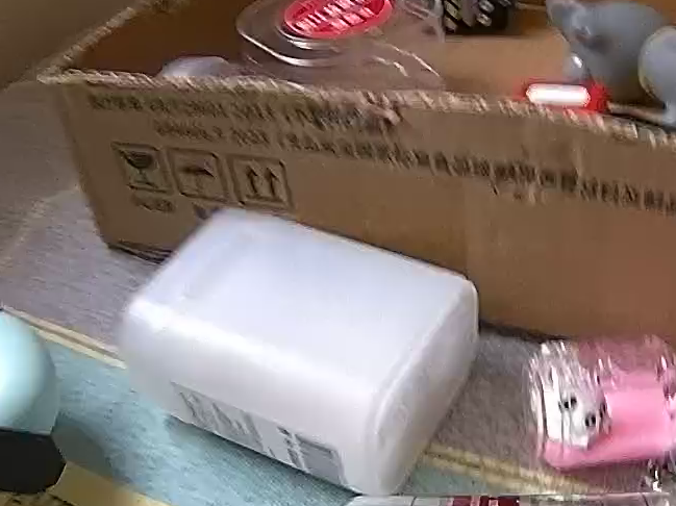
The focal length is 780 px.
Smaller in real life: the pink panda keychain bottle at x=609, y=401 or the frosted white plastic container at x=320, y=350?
pink panda keychain bottle
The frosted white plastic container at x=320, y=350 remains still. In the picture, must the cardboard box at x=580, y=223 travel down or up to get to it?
down
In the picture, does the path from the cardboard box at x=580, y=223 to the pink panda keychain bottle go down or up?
down
